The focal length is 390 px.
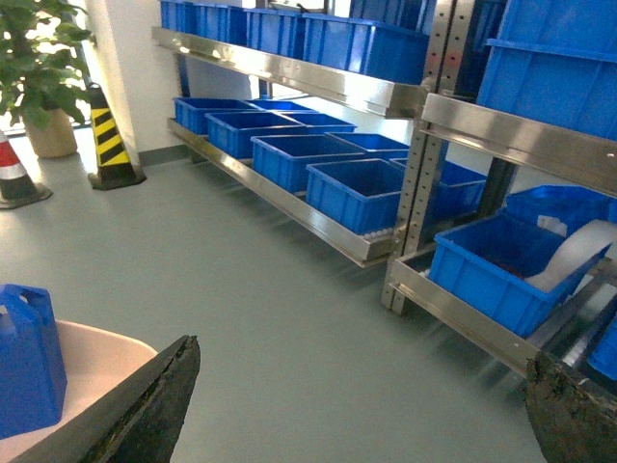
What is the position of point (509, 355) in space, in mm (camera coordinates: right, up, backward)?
(540, -326, -1073)

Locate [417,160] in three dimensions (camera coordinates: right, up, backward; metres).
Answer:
(0.338, 0.260, -1.281)

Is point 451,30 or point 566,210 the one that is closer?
point 451,30

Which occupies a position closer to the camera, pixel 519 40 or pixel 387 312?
pixel 519 40

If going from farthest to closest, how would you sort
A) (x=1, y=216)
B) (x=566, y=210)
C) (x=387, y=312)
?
(x=1, y=216) → (x=387, y=312) → (x=566, y=210)

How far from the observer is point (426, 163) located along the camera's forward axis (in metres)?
1.261

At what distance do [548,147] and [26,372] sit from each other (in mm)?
949

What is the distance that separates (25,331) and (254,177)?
5.689 ft

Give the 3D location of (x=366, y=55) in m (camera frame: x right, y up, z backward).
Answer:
(0.153, 0.554, -1.163)

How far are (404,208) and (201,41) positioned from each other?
136.6 cm

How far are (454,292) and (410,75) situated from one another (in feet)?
2.396

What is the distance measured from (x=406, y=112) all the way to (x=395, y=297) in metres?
0.747

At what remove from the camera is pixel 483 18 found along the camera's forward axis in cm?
105.2

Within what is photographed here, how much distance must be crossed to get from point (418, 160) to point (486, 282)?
447 millimetres

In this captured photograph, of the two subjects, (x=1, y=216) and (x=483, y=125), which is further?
(x=1, y=216)

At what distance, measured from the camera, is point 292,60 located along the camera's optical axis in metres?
1.408

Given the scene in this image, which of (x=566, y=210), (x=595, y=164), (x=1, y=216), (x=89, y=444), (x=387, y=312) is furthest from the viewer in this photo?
(x=1, y=216)

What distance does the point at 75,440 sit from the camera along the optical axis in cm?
6.5

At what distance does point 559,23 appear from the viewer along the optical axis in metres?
0.788

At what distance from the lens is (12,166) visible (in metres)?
2.231

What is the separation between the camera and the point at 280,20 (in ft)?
4.781

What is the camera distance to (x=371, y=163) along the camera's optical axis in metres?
1.870

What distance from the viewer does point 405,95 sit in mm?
1151
